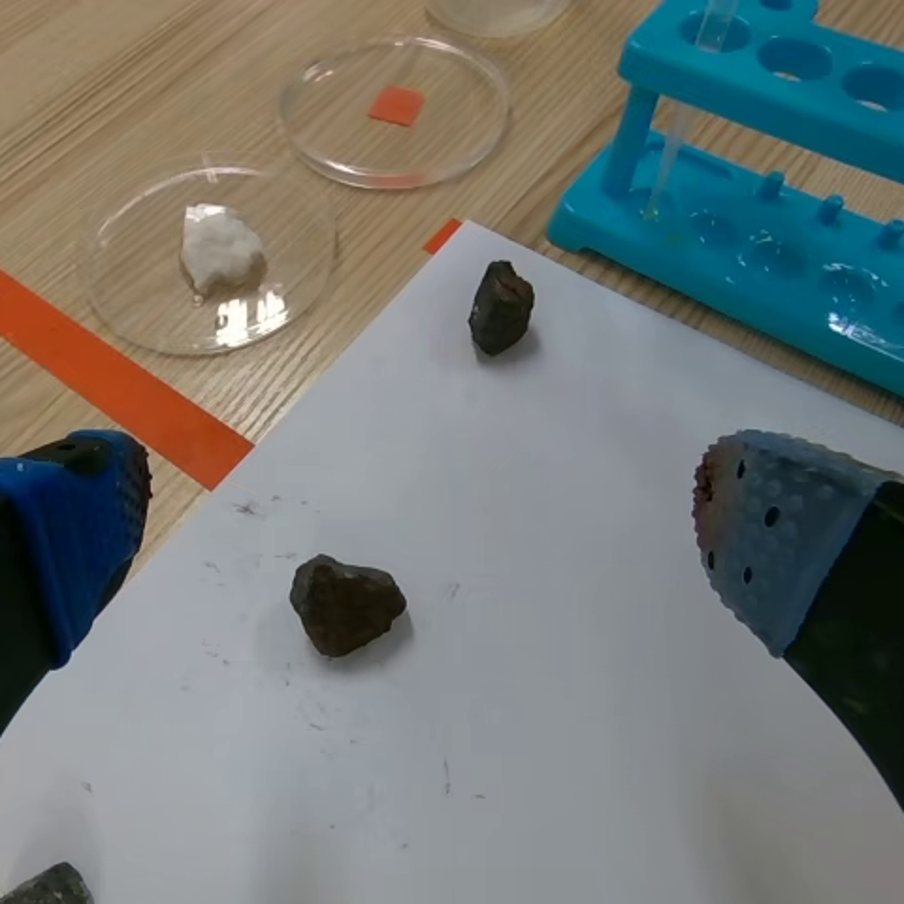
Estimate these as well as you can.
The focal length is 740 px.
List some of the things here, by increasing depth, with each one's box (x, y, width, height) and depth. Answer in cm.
dark brown rock: [290, 556, 117, 101], 18.2 cm
dark brown rock: [469, 262, 66, 94], 22.4 cm
white rock: [181, 205, 85, 91], 25.1 cm
clear petri dish: [81, 154, 254, 200], 26.3 cm
orange paper square: [369, 87, 57, 41], 30.2 cm
clear petri dish: [281, 36, 229, 154], 30.4 cm

